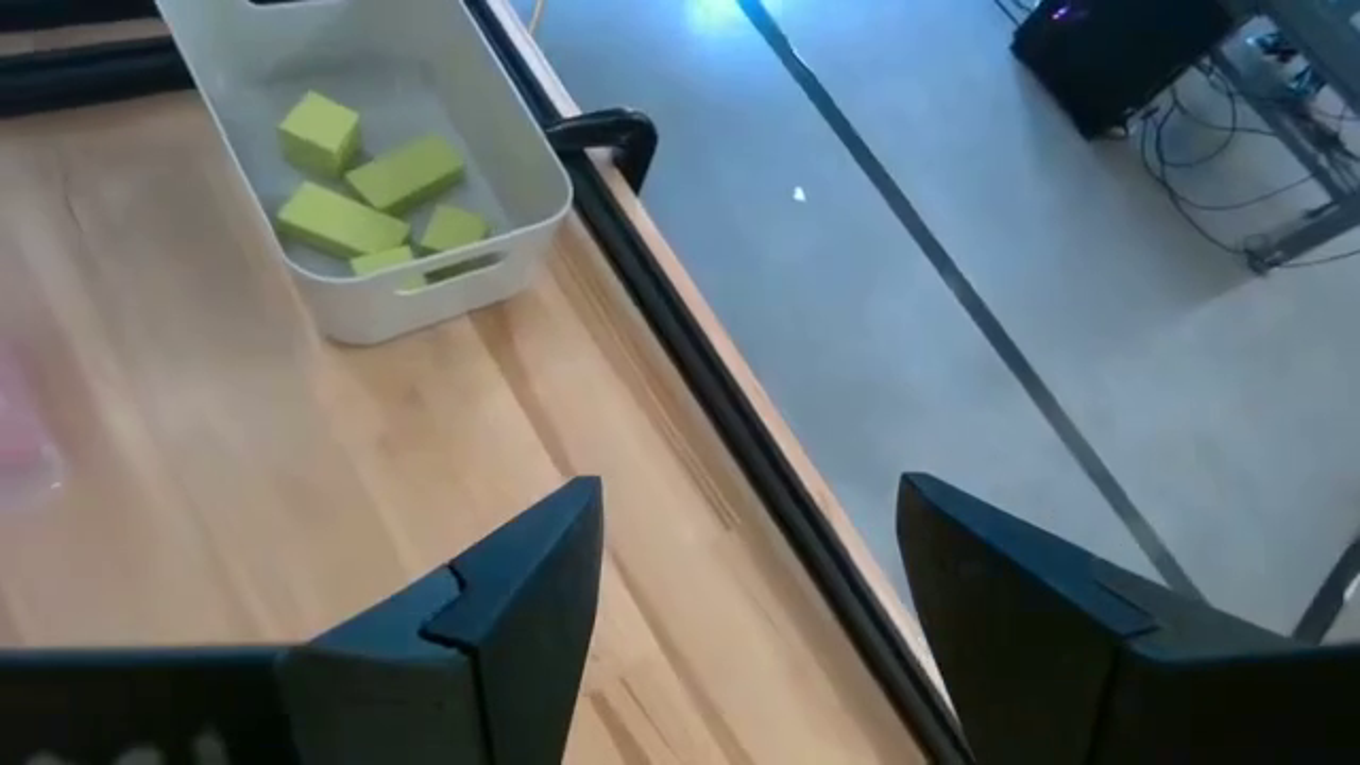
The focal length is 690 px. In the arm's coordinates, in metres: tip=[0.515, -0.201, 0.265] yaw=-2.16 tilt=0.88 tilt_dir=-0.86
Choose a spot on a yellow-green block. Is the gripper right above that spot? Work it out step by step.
Yellow-green block: at (409, 177)
Spot straight below the gripper: (543, 663)
Error right in the image ~ -0.108 m
Error up in the image ~ 0.254 m
Image right, in the arm's axes = (cos(yaw), sin(yaw)) = (cos(-2.16), sin(-2.16)) = (-0.556, -0.831)
Image up, in the arm's axes = (-sin(yaw), cos(yaw)) = (0.831, -0.556)
Move = error right * image right + error up * image up = -0.108 * (-0.556, -0.831) + 0.254 * (0.831, -0.556) = (0.271, -0.051) m
Target = tip + move = (0.515, -0.201) + (0.271, -0.051) = (0.786, -0.252) m
Length of the move = sqrt(0.271**2 + (-0.051)**2) = 0.276 m
Lined up (within 0.02 m)? 0.276 >= 0.02, so no
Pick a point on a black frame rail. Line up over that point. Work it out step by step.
Black frame rail: at (88, 75)
Spot straight below the gripper: (543, 663)
Error right in the image ~ -0.270 m
Error up in the image ~ 0.273 m
Image right, in the arm's axes = (cos(yaw), sin(yaw)) = (cos(-2.16), sin(-2.16)) = (-0.556, -0.831)
Image up, in the arm's axes = (-sin(yaw), cos(yaw)) = (0.831, -0.556)
Move = error right * image right + error up * image up = -0.270 * (-0.556, -0.831) + 0.273 * (0.831, -0.556) = (0.377, 0.073) m
Target = tip + move = (0.515, -0.201) + (0.377, 0.073) = (0.892, -0.128) m
Length of the move = sqrt(0.377**2 + 0.073**2) = 0.384 m
Lined up to begin with (within 0.02 m)? 0.384 >= 0.02, so no
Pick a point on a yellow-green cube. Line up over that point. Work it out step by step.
Yellow-green cube: at (319, 130)
Spot straight below the gripper: (543, 663)
Error right in the image ~ -0.155 m
Error up in the image ~ 0.259 m
Image right, in the arm's axes = (cos(yaw), sin(yaw)) = (cos(-2.16), sin(-2.16)) = (-0.556, -0.831)
Image up, in the arm's axes = (-sin(yaw), cos(yaw)) = (0.831, -0.556)
Move = error right * image right + error up * image up = -0.155 * (-0.556, -0.831) + 0.259 * (0.831, -0.556) = (0.301, -0.015) m
Target = tip + move = (0.515, -0.201) + (0.301, -0.015) = (0.816, -0.216) m
Length of the move = sqrt(0.301**2 + (-0.015)**2) = 0.301 m
Lined up to begin with (within 0.02 m)? 0.301 >= 0.02, so no
